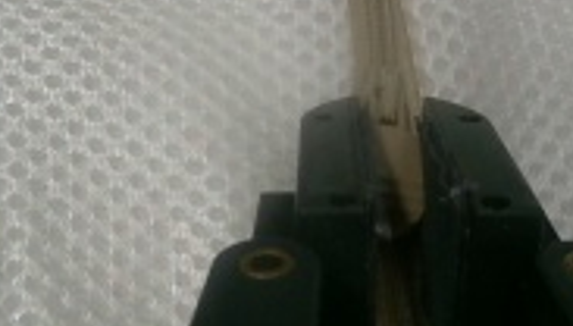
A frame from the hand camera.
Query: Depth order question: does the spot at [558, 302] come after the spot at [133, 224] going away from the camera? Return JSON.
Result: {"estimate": false}
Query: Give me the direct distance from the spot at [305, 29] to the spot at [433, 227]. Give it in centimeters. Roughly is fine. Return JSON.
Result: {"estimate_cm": 4}
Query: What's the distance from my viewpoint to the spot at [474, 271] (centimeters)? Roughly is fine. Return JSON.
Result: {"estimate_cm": 7}
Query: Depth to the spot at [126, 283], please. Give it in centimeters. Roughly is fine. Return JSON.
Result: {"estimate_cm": 10}
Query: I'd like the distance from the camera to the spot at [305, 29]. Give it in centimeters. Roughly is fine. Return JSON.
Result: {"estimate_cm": 11}
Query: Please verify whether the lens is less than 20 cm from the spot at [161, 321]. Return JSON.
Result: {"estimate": true}
